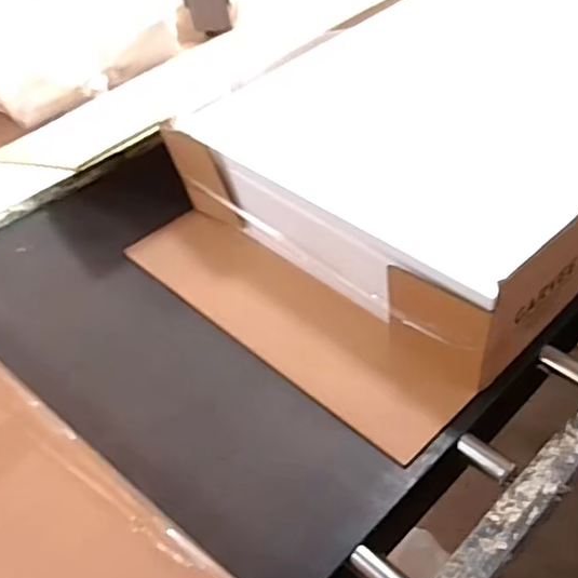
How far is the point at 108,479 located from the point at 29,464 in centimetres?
7.2

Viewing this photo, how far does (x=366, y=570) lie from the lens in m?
0.63

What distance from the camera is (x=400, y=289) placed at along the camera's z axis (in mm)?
757

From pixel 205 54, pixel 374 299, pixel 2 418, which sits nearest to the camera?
pixel 2 418

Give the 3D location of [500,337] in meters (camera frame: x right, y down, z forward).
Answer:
(0.257, 0.058, 0.712)

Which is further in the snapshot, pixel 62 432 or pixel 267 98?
pixel 267 98

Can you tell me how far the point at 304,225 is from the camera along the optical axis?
2.879ft

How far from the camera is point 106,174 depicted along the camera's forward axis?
3.985 feet

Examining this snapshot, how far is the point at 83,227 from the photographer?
110.4cm

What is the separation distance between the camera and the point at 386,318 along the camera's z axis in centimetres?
81.6

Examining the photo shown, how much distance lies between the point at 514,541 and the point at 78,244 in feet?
2.68

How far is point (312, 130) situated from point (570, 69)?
1.404 ft

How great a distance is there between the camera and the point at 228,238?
3.353 feet

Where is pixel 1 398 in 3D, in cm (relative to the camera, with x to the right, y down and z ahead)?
(-27.6, 11.0, 62.6)

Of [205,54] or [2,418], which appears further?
[205,54]

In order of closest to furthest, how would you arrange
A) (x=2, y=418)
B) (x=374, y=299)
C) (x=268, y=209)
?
(x=2, y=418)
(x=374, y=299)
(x=268, y=209)

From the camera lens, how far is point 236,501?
0.73 meters

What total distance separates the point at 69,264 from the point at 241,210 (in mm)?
292

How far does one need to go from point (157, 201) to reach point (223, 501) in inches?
22.67

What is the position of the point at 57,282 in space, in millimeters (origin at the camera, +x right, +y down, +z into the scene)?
(-348, -1, 1008)

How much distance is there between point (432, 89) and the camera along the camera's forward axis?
3.402ft

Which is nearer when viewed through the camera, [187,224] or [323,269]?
[323,269]

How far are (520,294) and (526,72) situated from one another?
496 millimetres
